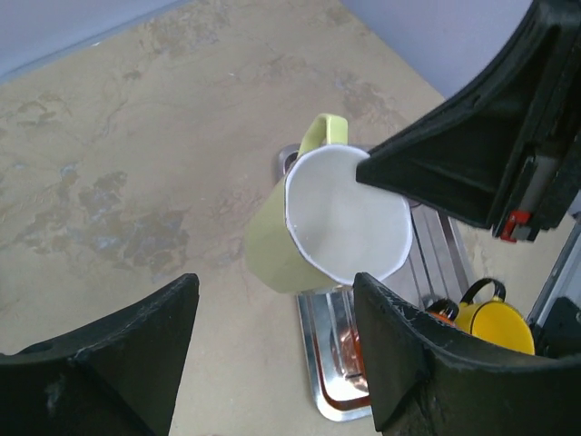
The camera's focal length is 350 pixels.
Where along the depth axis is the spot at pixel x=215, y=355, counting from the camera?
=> Its depth is about 0.382 metres.
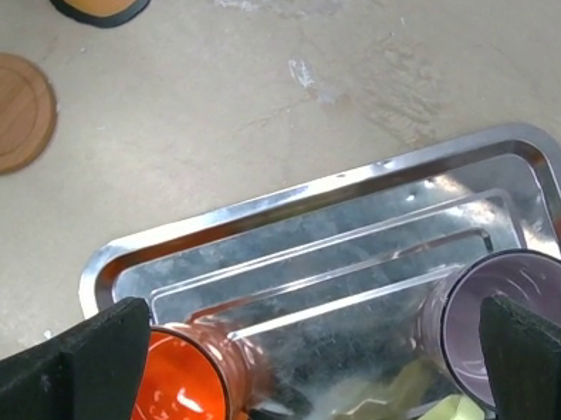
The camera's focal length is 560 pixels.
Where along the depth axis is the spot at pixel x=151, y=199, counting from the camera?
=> Its depth is about 0.409 metres.
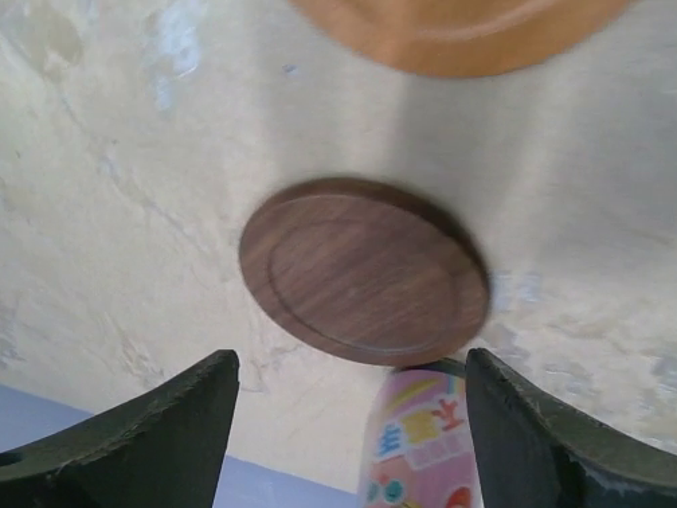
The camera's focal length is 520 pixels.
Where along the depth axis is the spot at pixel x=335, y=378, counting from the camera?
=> Its depth is about 0.245 metres.
